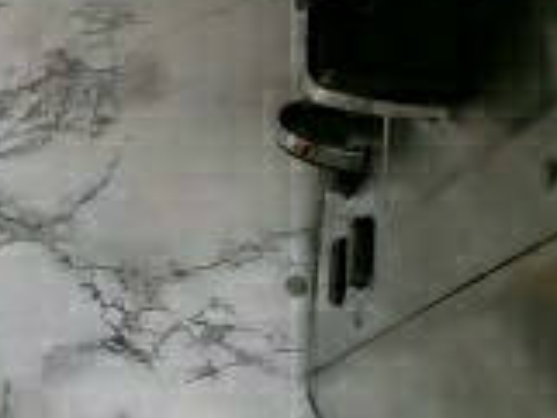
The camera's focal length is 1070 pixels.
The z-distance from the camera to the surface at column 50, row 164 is 28.9cm.
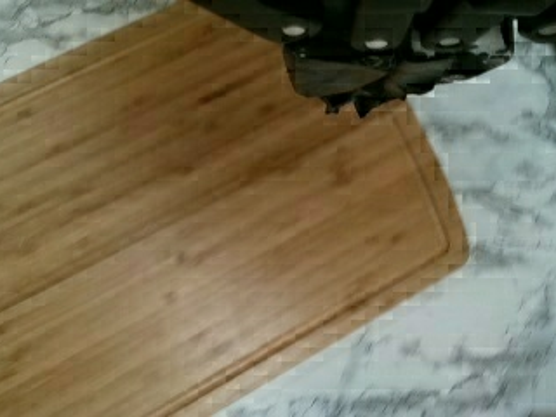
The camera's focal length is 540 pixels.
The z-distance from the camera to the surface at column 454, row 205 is 43.3cm.
